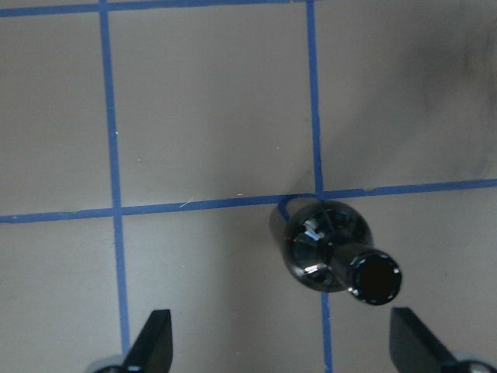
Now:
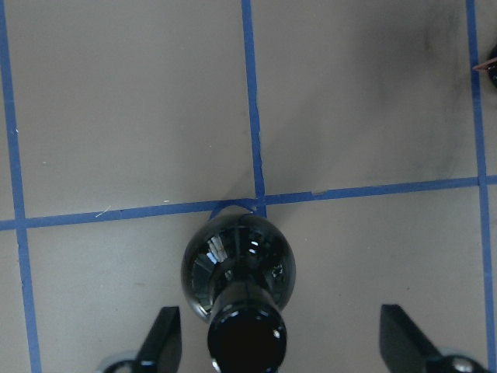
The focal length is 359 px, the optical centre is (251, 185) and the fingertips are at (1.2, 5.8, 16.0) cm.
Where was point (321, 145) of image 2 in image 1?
[372, 148]
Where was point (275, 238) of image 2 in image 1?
[357, 217]
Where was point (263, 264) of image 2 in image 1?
[353, 239]
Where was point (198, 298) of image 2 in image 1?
[300, 263]
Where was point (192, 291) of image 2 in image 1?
[294, 259]
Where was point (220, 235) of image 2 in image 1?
[314, 218]
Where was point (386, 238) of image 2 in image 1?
[427, 230]
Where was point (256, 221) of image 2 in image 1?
[338, 205]
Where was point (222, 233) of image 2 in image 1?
[315, 216]
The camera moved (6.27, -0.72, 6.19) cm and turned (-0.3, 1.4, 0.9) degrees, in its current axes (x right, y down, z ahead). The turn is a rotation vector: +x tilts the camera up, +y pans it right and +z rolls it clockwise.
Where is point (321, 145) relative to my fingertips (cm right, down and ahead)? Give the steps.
In image 1: (372, 148)
Lens distortion: small
With the camera's turn undone = (372, 148) rotated by (0.3, -1.4, -0.9) degrees = (362, 145)
Parallax in x = 362 − 321 = 41 px
Pixels from centre = 362 − 251 = 111 px
Depth = (focal length × move right − pixels from centre × move ahead) / parallax = (359 × 6.27 − 111 × 6.19) / 41 = (2250.93 − 687.09) / 41 = 1563.84 / 41 = 38.1 cm
Right of the camera = (x − centre x) × depth / focal length = (321 − 251) × 38.1 / 359 = 7.4 cm
Down from the camera = (y − centre y) × depth / focal length = (145 − 185) × 38.1 / 359 = -4.2 cm
Offset = (right, down, depth) − fingertips = (7.4, -4.2, 38.1) − (1.2, 5.8, 16.0) = (6.2, -10.0, 22.1) cm
Between the fingers? no
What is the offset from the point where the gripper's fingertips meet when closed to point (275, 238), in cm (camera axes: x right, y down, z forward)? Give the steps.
In image 1: (357, 217)
Lens distortion: small
With the camera's turn undone = (357, 217) rotated by (0.3, -1.4, -0.9) degrees = (348, 213)
Parallax in x = 348 − 275 = 73 px
Pixels from centre = 348 − 251 = 97 px
Depth = (focal length × move right − pixels from centre × move ahead) / parallax = (359 × 6.27 − 97 × 6.19) / 73 = (2250.93 − 600.43) / 73 = 1650.5 / 73 = 22.6 cm
Right of the camera = (x − centre x) × depth / focal length = (275 − 251) × 22.6 / 359 = 1.5 cm
Down from the camera = (y − centre y) × depth / focal length = (238 − 185) × 22.6 / 359 = 3.3 cm
Offset = (right, down, depth) − fingertips = (1.5, 3.3, 22.6) − (1.2, 5.8, 16.0) = (0.3, -2.5, 6.6) cm
Between the fingers? no
